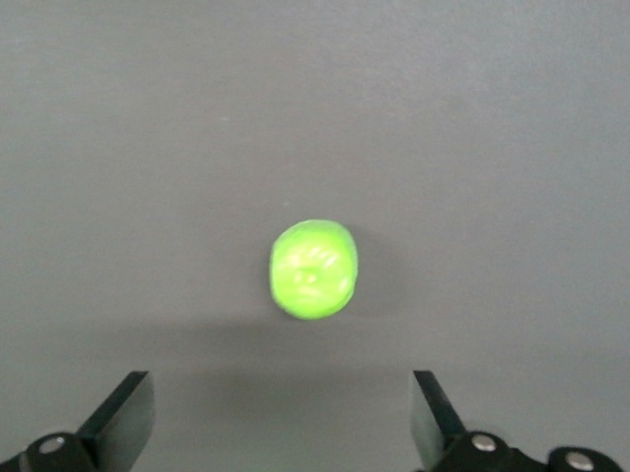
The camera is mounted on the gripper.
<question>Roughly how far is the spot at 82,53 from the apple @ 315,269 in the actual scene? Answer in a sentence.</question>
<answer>The distance of the spot at 82,53 from the apple @ 315,269 is about 26.4 centimetres.</answer>
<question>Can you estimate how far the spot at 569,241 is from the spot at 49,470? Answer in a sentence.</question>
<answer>The real-world distance between the spot at 49,470 and the spot at 569,241 is approximately 37.9 centimetres.</answer>
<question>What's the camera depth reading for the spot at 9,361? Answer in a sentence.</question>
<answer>The spot at 9,361 has a depth from the camera of 39.6 centimetres.</answer>
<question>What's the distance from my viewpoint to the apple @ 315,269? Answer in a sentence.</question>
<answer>The distance between the camera and the apple @ 315,269 comes out to 30.1 centimetres.</answer>
